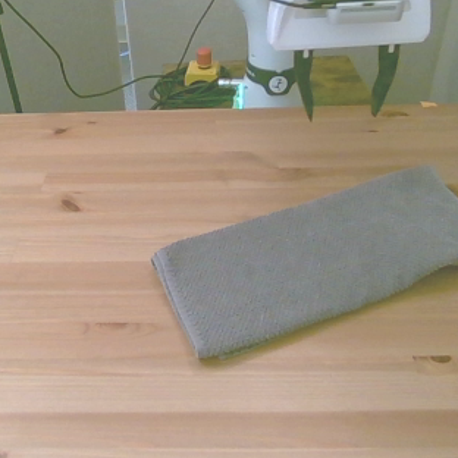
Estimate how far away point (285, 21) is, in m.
0.685
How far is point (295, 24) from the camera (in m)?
0.688
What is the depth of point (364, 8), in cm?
68.4
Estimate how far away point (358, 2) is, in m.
0.681
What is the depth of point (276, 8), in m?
0.673
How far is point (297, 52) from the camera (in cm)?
71.1
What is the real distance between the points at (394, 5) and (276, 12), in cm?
14.3
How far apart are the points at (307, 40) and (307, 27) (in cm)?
1.6
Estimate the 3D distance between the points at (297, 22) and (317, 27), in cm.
2.6
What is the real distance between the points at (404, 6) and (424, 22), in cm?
3.3
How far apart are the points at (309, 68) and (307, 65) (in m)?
0.004
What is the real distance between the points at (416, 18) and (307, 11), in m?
0.133
